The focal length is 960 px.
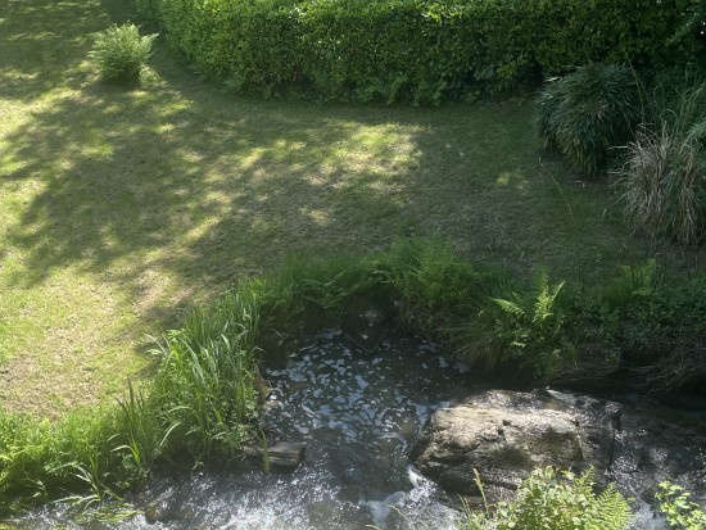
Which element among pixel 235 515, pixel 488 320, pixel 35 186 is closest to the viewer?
pixel 235 515

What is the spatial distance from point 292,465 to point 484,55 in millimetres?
6568

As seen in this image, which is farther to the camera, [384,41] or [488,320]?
[384,41]

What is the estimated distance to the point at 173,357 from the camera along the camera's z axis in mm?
7243

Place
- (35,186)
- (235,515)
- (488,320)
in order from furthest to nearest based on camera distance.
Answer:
(35,186) → (488,320) → (235,515)

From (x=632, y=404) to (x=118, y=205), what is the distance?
222 inches

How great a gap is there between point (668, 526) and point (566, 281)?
88.6 inches

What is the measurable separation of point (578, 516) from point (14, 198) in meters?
7.66

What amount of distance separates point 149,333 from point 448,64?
5.60 meters

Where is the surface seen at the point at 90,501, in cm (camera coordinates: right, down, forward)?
(-189, 170, 675)

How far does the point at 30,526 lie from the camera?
656 centimetres

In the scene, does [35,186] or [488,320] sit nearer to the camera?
[488,320]

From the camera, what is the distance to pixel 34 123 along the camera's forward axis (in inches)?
488

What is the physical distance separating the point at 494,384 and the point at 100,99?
25.4ft

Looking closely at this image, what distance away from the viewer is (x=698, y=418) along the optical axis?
7336 millimetres

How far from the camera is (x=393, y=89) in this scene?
472 inches

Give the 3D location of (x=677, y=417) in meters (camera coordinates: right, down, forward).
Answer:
(2.35, 1.12, 7.35)

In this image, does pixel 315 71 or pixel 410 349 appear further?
pixel 315 71

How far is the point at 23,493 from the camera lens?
681 centimetres

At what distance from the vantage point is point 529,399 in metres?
7.34

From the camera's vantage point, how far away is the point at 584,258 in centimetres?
864

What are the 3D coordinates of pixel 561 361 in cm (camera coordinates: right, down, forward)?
(158, 74, 759)

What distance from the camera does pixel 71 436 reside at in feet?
22.6
